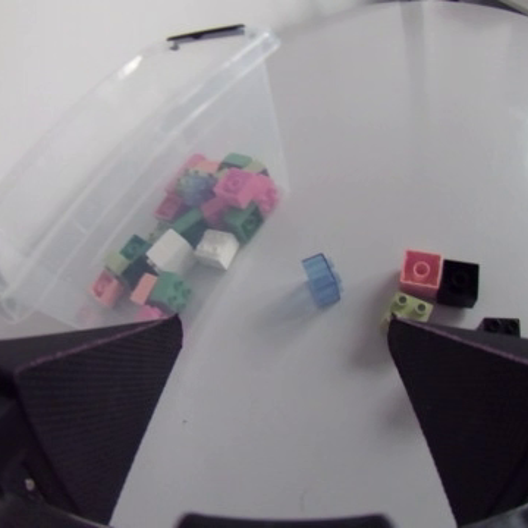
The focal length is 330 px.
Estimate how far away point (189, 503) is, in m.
0.199
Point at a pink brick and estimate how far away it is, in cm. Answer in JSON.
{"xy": [107, 288], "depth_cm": 19.6}
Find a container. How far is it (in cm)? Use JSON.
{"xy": [182, 104], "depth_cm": 18.5}
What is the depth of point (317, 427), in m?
0.220
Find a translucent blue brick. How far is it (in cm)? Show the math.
Location: (324, 286)
Opposite edges: (313, 255), (332, 303)
Size in pixels = sqrt((332 - 313)**2 + (303 - 255)**2) = 52 px
Real size ~ 4.3 cm
Depth = focal length * real size / size in pixels = 330 * 4.3 / 52 = 27.3 cm
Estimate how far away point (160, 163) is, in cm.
19.1
